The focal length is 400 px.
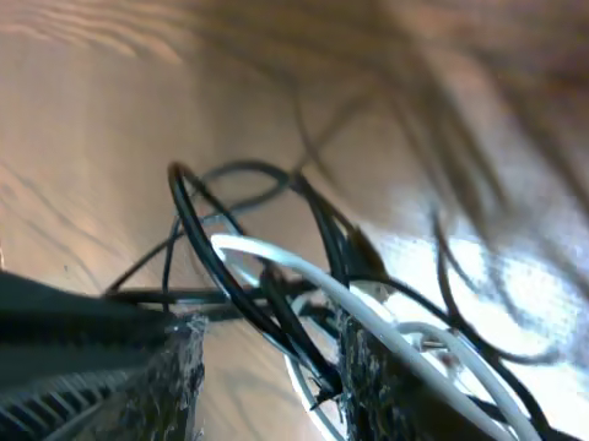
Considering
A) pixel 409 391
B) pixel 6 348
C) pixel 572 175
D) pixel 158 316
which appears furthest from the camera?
pixel 572 175

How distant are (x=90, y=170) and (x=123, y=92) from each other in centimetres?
10.6

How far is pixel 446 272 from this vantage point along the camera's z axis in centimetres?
17.6

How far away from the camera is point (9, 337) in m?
0.098

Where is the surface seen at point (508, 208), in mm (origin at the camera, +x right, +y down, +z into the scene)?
(80, -4, 156)

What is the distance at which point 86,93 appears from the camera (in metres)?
0.349

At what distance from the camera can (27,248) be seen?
55.9cm

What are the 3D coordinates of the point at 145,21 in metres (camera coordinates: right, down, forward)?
(-0.106, -0.142, 0.273)

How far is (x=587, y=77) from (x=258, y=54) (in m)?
0.146

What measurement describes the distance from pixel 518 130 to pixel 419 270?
0.069 metres

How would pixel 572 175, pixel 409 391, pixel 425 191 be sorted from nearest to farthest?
pixel 409 391
pixel 572 175
pixel 425 191

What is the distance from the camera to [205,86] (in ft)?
0.808

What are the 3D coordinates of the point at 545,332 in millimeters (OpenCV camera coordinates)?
(93, 42, 156)

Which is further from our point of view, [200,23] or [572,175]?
[200,23]

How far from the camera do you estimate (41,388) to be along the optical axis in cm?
9.5

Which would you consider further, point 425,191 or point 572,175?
point 425,191

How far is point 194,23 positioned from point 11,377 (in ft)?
0.723

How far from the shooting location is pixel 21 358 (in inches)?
3.74

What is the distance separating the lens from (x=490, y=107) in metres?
0.153

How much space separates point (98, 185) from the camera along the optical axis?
368 millimetres

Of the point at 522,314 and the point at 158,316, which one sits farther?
the point at 522,314

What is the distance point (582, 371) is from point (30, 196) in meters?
0.590
